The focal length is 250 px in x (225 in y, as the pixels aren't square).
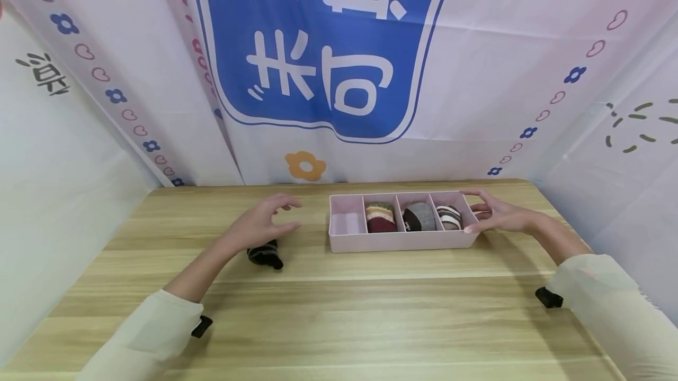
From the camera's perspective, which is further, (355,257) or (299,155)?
(299,155)

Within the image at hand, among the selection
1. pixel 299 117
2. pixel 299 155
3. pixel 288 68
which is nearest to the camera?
pixel 288 68

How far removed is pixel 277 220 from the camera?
1.847 ft

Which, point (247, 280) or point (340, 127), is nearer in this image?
point (247, 280)

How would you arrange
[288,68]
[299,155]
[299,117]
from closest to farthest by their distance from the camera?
[288,68] < [299,117] < [299,155]

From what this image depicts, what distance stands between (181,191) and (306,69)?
1.566ft

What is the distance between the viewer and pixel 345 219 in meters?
0.578

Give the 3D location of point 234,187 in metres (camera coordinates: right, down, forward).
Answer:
(-0.296, -0.011, 0.670)

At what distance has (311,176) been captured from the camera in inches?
25.87

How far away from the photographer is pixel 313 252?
0.515m

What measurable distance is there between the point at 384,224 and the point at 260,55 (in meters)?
0.424

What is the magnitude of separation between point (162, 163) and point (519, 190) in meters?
0.908

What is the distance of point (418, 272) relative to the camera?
1.570ft

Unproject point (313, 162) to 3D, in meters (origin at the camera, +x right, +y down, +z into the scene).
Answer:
(-0.082, -0.079, 0.628)

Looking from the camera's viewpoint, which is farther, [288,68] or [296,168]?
[296,168]

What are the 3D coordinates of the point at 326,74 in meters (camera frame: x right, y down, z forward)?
(-0.035, -0.221, 0.435)

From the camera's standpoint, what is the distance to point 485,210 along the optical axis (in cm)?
54.5

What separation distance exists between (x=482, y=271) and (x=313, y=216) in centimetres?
36.5

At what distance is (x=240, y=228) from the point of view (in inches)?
14.87

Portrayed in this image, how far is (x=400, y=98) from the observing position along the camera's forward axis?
1.587 ft

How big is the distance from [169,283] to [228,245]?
3.32 inches

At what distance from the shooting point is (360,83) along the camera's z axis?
45.0 cm

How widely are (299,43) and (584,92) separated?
0.545 meters
